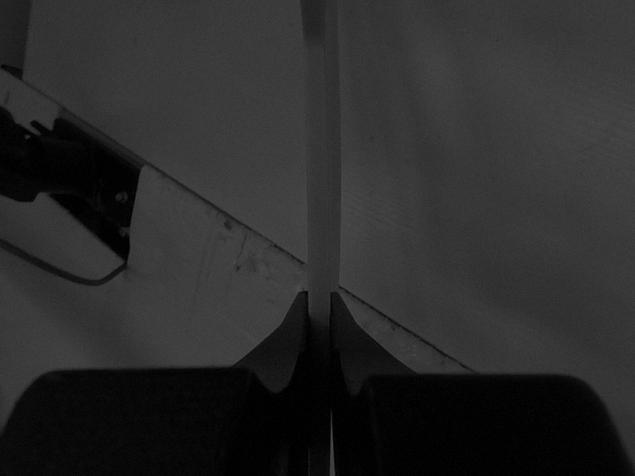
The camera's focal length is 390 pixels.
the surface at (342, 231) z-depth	31.0 cm
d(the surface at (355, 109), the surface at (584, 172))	15.9 cm
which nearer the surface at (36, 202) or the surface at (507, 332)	the surface at (507, 332)
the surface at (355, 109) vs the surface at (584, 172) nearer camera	the surface at (584, 172)
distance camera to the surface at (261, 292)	35.3 cm
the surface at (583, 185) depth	22.3 cm
